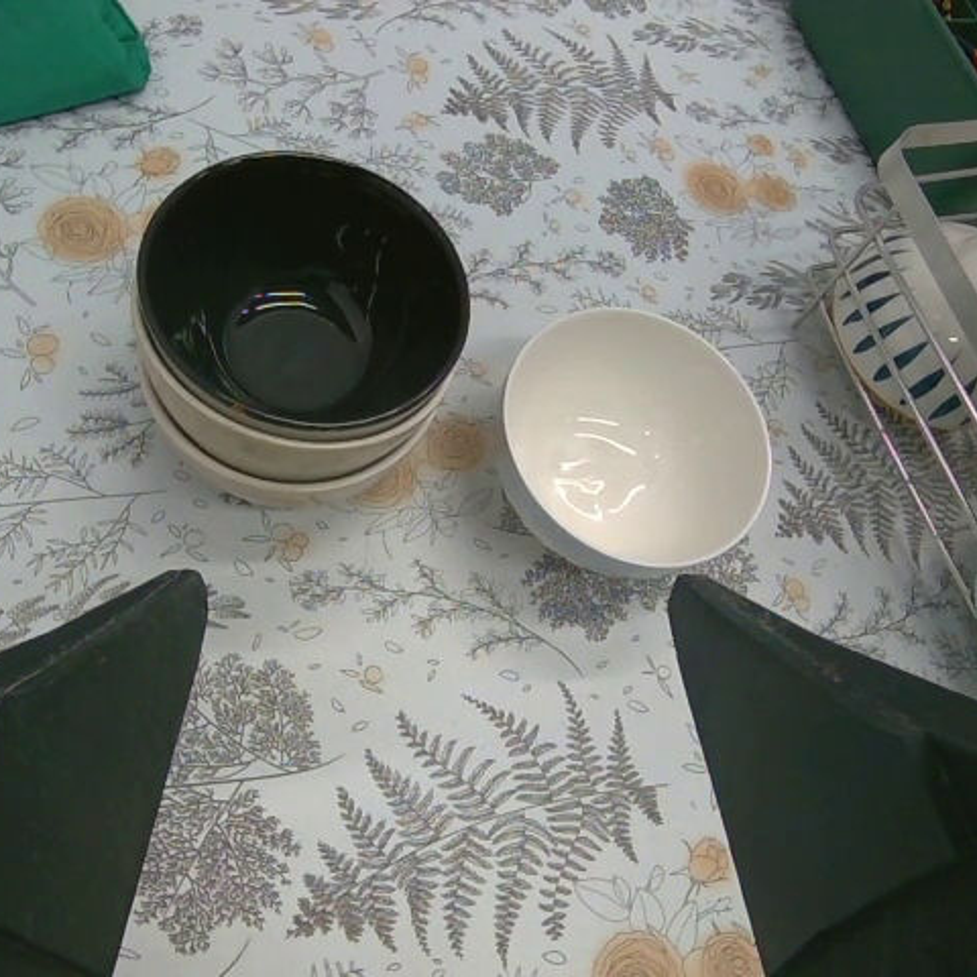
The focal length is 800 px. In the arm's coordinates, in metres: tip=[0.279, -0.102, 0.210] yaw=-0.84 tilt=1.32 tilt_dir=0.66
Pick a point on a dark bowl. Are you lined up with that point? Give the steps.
Dark bowl: at (304, 294)
Spot straight below the gripper: (325, 734)
Gap right in the picture ≈ -0.027 m
Gap up in the picture ≈ 0.157 m
Picture right, in the arm's axes = (cos(yaw), sin(yaw)) = (cos(-0.84), sin(-0.84)) = (0.667, -0.745)
Picture up, in the arm's axes = (-sin(yaw), cos(yaw)) = (0.745, 0.667)
Move = gap right × picture right + gap up × picture up = -0.027 × (0.667, -0.745) + 0.157 × (0.745, 0.667) = (0.099, 0.125) m
Target = tip + move = (0.279, -0.102) + (0.099, 0.125) = (0.378, 0.023) m
Length of the move = √(0.099² + 0.125²) = 0.159 m
Lined up (within 0.02 m)? 0.159 ≥ 0.02, so no
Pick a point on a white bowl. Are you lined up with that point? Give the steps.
White bowl: at (638, 456)
Spot straight below the gripper: (325, 734)
Gap right in the picture ≈ 0.131 m
Gap up in the picture ≈ 0.124 m
Picture right, in the arm's axes = (cos(yaw), sin(yaw)) = (cos(-0.84), sin(-0.84)) = (0.667, -0.745)
Picture up, in the arm's axes = (-sin(yaw), cos(yaw)) = (0.745, 0.667)
Move = gap right × picture right + gap up × picture up = 0.131 × (0.667, -0.745) + 0.124 × (0.745, 0.667) = (0.180, -0.015) m
Target = tip + move = (0.279, -0.102) + (0.180, -0.015) = (0.459, -0.117) m
Length of the move = √(0.180² + (-0.015)²) = 0.181 m
Lined up (within 0.02 m)? 0.181 ≥ 0.02, so no
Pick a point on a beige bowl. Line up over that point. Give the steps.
Beige bowl: at (245, 448)
Spot straight below the gripper: (325, 734)
Gap right in the picture ≈ -0.041 m
Gap up in the picture ≈ 0.078 m
Picture right, in the arm's axes = (cos(yaw), sin(yaw)) = (cos(-0.84), sin(-0.84)) = (0.667, -0.745)
Picture up, in the arm's axes = (-sin(yaw), cos(yaw)) = (0.745, 0.667)
Move = gap right × picture right + gap up × picture up = -0.041 × (0.667, -0.745) + 0.078 × (0.745, 0.667) = (0.031, 0.083) m
Target = tip + move = (0.279, -0.102) + (0.031, 0.083) = (0.310, -0.019) m
Length of the move = √(0.031² + 0.083²) = 0.089 m
Lined up already (within 0.02 m)? 0.089 ≥ 0.02, so no
